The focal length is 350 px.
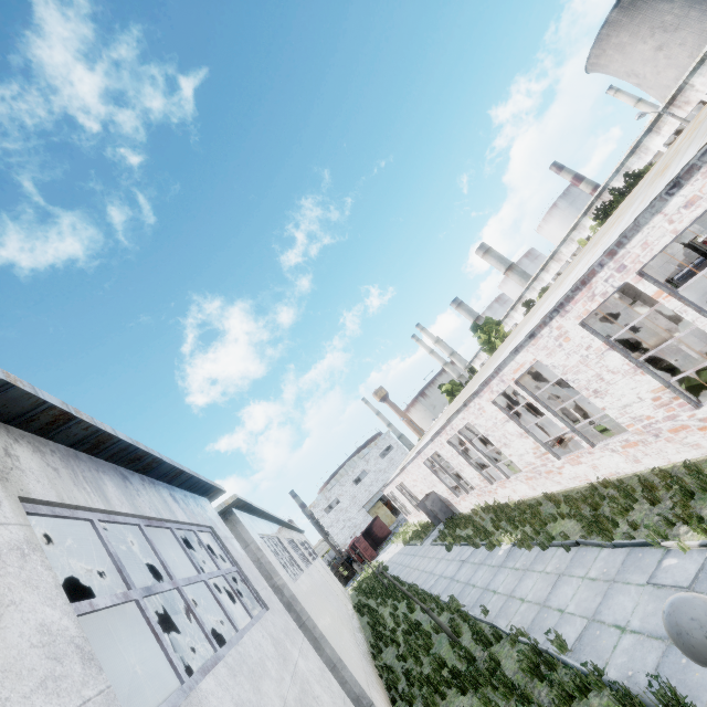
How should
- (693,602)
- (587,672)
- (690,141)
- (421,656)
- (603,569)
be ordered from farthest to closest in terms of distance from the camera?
1. (421,656)
2. (603,569)
3. (690,141)
4. (587,672)
5. (693,602)

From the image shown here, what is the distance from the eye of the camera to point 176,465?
22.4ft

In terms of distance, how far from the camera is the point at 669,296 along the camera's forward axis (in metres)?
7.26

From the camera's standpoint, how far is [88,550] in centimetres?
683

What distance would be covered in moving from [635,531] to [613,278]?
6182 mm

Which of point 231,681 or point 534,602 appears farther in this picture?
point 534,602

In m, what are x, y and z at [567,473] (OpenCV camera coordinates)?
(8.05, 4.52, 13.32)

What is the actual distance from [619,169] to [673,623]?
45.1 m

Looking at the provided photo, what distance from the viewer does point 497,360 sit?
1398 cm

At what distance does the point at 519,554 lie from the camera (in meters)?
12.8

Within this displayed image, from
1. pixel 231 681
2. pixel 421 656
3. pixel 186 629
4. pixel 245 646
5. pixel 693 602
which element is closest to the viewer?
pixel 693 602

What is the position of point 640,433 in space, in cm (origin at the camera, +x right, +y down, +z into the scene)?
(796, 222, 981)

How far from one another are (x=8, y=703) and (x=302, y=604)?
10483mm

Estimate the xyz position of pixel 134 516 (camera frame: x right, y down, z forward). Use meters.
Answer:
(-2.99, 2.22, 4.82)

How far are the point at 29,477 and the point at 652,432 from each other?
1272 centimetres

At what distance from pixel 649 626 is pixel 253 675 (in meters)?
6.91

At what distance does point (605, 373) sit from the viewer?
9.48 meters

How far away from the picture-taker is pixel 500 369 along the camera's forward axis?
12.6m

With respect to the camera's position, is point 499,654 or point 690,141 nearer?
point 690,141

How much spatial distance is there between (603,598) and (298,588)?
9012 millimetres

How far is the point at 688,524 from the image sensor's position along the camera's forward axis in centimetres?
704

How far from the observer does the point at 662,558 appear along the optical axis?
288 inches
